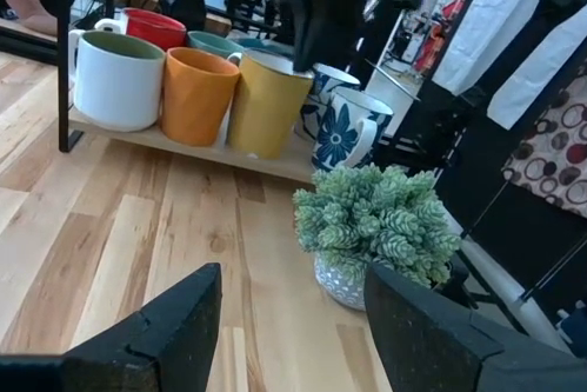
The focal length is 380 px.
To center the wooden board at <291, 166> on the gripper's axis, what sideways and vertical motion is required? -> Right 0.026 m / down 0.061 m.
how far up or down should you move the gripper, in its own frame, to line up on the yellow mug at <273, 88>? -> Up 0.042 m.
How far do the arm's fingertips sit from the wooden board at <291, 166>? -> 0.424 m.
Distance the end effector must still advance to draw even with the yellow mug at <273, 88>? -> 0.372 m.
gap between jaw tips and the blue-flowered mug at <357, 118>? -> 0.398 m.
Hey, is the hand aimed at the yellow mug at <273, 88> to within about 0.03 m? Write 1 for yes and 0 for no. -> 0
